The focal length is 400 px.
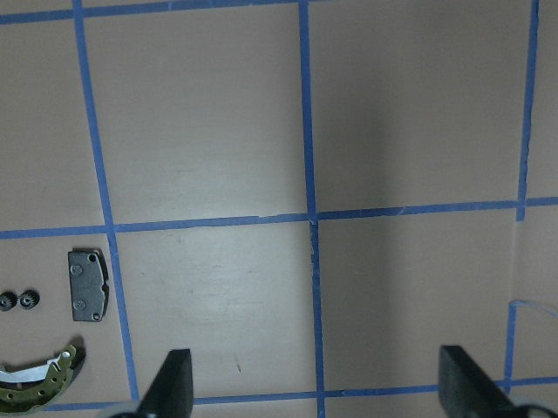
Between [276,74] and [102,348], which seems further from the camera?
[102,348]

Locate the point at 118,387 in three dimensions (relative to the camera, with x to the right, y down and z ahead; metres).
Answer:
(-0.212, 0.230, 0.525)

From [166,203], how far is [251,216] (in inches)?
3.97

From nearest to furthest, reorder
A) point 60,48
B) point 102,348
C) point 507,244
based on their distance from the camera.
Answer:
point 60,48 → point 507,244 → point 102,348

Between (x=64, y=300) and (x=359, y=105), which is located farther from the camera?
(x=64, y=300)

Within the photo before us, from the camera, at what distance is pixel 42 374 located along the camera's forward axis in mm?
505

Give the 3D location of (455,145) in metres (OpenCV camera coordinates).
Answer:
(0.197, -0.073, 0.457)

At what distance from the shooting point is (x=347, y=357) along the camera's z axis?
51.5cm

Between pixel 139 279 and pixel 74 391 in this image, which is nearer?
pixel 139 279

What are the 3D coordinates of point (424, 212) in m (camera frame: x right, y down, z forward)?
(0.167, 0.002, 0.474)

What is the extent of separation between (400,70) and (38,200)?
43.9cm

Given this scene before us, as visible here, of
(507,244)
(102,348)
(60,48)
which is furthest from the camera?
(102,348)

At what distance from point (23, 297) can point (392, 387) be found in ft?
1.557

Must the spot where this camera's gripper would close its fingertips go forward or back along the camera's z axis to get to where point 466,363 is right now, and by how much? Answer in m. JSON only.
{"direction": "back", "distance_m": 0.031}

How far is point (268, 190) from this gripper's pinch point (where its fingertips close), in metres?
0.320

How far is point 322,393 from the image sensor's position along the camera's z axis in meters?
0.525

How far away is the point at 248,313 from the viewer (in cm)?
50.2

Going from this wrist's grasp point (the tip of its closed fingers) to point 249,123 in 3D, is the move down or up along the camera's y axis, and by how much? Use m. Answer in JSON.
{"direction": "up", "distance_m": 0.156}

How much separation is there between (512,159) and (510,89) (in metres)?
0.078

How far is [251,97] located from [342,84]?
0.330 feet

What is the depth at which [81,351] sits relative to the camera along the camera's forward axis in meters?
0.509

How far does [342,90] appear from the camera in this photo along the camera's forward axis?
17.52 inches

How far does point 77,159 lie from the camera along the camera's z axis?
0.462m

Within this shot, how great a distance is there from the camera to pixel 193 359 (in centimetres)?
51.6

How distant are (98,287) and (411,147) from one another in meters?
0.403

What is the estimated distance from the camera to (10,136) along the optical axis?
1.497 feet

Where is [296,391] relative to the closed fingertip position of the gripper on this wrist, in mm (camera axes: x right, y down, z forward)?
(7, 178, 365)
